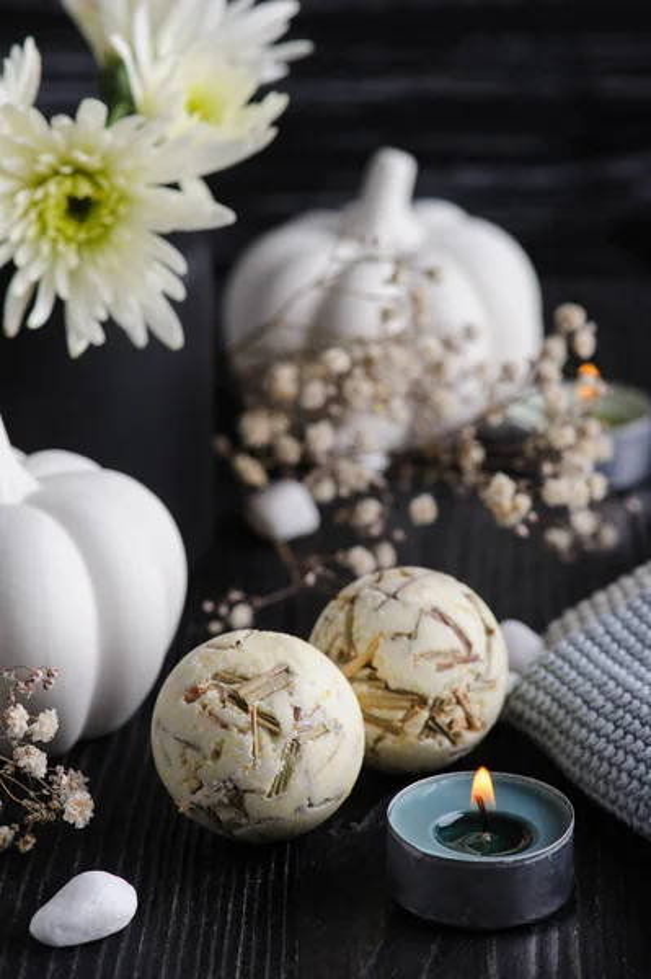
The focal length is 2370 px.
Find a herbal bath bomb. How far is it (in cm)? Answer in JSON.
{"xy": [258, 736], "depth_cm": 47.7}
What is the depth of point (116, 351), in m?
0.600
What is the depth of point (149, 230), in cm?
55.4
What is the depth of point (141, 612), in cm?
53.3
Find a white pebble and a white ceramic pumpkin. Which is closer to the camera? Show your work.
White pebble: at (85, 911), depth ≈ 46.6 cm
White ceramic pumpkin: at (366, 266), depth ≈ 68.2 cm
Comparison: 46.6 < 68.2
Answer: white pebble
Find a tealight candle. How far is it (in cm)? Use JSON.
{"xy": [480, 849], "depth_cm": 47.3}
